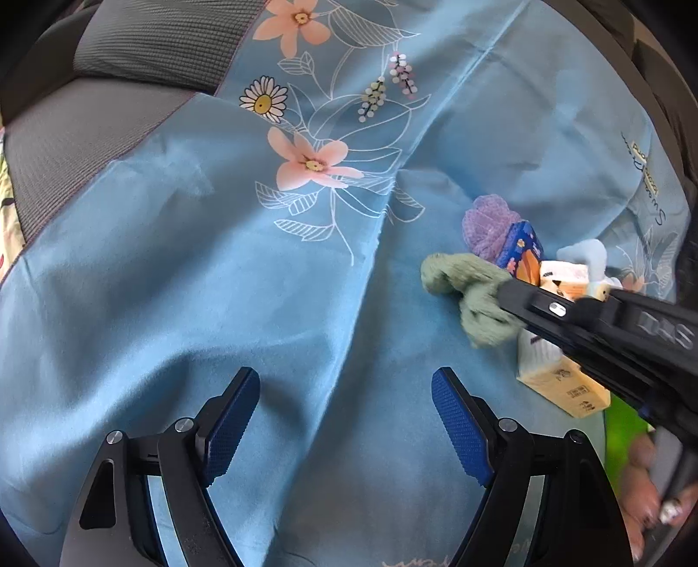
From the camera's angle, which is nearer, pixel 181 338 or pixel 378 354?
pixel 181 338

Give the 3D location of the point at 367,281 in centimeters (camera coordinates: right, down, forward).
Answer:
(1.3, -1.0, 16.5)

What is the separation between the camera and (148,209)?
137 millimetres

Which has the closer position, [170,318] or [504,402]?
[170,318]

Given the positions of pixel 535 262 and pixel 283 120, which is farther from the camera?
pixel 283 120

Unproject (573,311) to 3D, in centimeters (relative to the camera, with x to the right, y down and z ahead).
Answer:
(10.0, 0.6, 8.8)

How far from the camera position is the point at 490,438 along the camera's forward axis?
0.065 meters

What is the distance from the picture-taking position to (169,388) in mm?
103

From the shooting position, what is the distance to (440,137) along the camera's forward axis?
252mm

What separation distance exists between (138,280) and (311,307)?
10.8 cm

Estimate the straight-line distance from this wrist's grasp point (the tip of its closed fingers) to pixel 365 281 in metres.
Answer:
0.058

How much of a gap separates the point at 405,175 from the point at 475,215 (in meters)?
0.092

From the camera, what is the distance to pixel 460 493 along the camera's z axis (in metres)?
0.123

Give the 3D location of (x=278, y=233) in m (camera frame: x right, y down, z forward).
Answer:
(-0.050, -0.047, 0.187)

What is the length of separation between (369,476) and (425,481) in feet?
0.119

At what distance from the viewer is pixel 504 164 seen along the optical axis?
24.4 cm

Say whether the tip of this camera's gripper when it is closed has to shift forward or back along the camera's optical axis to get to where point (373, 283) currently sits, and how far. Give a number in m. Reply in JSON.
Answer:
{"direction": "forward", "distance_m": 0.041}

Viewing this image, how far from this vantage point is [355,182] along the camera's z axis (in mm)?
242

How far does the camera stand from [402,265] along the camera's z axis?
0.198 meters

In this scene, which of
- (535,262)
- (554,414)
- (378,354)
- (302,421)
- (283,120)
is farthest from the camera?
(283,120)

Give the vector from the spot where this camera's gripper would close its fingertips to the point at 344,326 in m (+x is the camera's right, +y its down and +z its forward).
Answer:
(-0.001, -0.019, 0.017)

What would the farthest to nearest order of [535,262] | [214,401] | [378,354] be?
[535,262] > [378,354] > [214,401]

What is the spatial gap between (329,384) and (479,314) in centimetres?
9.4

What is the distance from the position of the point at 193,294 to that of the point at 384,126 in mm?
268

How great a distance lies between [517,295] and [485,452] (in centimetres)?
8.7

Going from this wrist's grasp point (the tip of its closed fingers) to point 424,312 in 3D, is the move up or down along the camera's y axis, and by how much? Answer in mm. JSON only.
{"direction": "up", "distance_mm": 24}

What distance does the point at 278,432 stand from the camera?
111 mm
